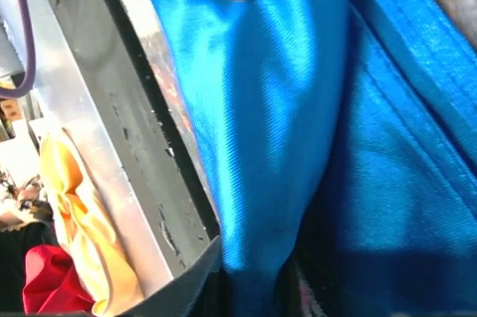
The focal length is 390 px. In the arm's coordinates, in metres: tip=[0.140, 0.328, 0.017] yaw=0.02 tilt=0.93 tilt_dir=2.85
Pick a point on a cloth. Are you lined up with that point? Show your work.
Cloth: pixel (87, 236)
Spot straight below the gripper: (258, 245)
Gap right in the image ≈ -0.360 m
Gap up in the image ≈ -0.240 m, ignoring height (the point only appears above the landing spot because of the viewpoint)
Image right, in the arm's axes = (cos(yaw), sin(yaw)) = (cos(0.02), sin(0.02)) = (1.000, 0.020)
Image up, in the arm's axes = (-sin(yaw), cos(yaw)) = (-0.020, 1.000)
Move = gap right × image right + gap up × image up = -0.360 × (1.000, 0.020) + (-0.240) × (-0.020, 1.000) = (-0.355, -0.247) m
Goal = tip + move = (0.140, 0.328) + (-0.355, -0.247) = (-0.215, 0.081) m
Length of the move = √((-0.355)² + (-0.247)²) = 0.432 m
Lined up (within 0.02 m)? 0.432 ≥ 0.02, so no
